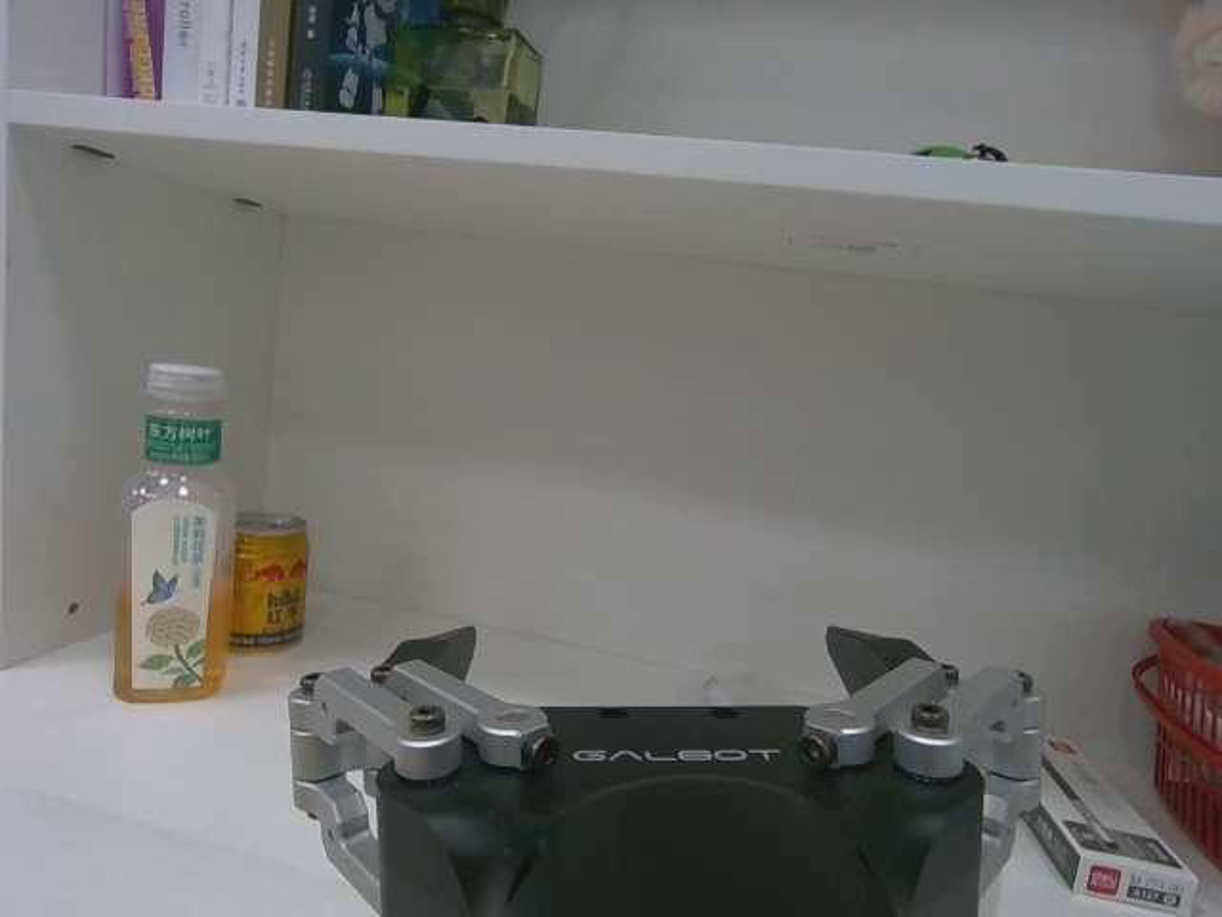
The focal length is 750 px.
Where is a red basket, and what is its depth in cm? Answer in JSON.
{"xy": [1186, 705], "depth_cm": 44.9}
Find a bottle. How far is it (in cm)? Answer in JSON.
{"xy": [176, 597], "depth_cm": 44.3}
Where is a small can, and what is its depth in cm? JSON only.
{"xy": [270, 543], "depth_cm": 52.3}
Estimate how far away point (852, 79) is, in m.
0.54
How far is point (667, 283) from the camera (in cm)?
58.0
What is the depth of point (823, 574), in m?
0.58
